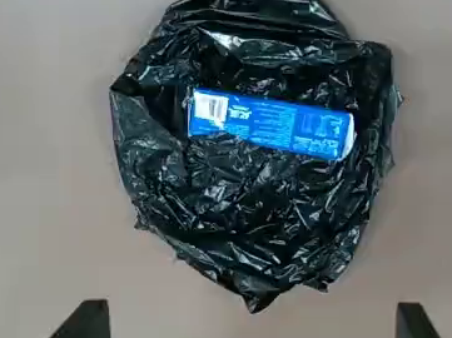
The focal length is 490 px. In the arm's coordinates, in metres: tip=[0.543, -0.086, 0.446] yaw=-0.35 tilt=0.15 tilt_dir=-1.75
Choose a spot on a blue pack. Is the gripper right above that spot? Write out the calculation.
Blue pack: at (269, 123)
Where the gripper would land: (270, 102)
Offset right in the image: about 0.000 m
Offset up in the image: about -0.022 m
Image right, in the arm's axes = (cos(yaw), sin(yaw)) = (cos(-0.35), sin(-0.35)) = (0.939, -0.343)
Image up, in the arm's axes = (-sin(yaw), cos(yaw)) = (0.343, 0.939)
Move = offset right * image right + offset up * image up = 0.000 * (0.939, -0.343) + (-0.022) * (0.343, 0.939) = (-0.008, -0.021) m
New position = tip + move = (0.543, -0.086) + (-0.008, -0.021) = (0.535, -0.107) m
Distance to move = sqrt((-0.008)^2 + (-0.021)^2) = 0.022 m
Lined up (within 0.02 m)? 0.022 >= 0.02, so no
